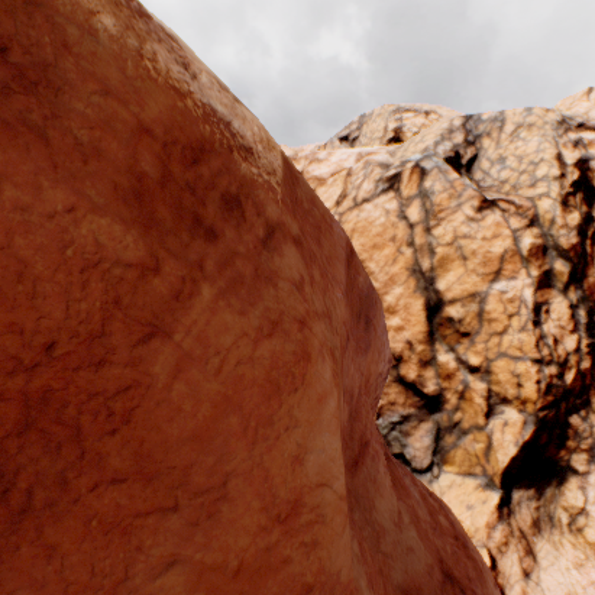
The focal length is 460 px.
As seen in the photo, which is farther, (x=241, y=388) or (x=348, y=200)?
(x=348, y=200)

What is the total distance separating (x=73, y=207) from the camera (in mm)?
1522

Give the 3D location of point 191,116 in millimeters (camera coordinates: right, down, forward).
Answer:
(-444, -756, 2147)

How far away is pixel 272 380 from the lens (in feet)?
6.89

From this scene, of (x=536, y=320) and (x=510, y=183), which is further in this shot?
(x=510, y=183)

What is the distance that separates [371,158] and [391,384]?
11.6m

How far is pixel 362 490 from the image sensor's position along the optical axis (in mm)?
3520

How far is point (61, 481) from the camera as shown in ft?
4.95

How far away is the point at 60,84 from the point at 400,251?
2101cm

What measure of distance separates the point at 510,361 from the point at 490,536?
719cm

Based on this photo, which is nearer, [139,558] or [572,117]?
[139,558]

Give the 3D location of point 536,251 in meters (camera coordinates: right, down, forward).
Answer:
(10.34, -1.92, 19.88)

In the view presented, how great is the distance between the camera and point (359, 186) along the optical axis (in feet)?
79.3

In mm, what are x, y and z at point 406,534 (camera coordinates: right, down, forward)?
(960, 2096, 3787)

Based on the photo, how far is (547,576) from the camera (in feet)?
53.1

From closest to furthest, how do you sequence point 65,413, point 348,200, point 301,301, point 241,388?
1. point 65,413
2. point 241,388
3. point 301,301
4. point 348,200

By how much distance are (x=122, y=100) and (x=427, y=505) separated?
5.18 meters

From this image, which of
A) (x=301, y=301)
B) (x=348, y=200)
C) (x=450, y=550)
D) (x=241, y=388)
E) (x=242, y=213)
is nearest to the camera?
(x=241, y=388)

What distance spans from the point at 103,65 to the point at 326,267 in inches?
68.7

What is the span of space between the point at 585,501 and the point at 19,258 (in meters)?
22.7

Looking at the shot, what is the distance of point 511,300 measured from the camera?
63.3 feet

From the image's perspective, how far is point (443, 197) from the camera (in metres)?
21.2

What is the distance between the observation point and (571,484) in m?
18.5
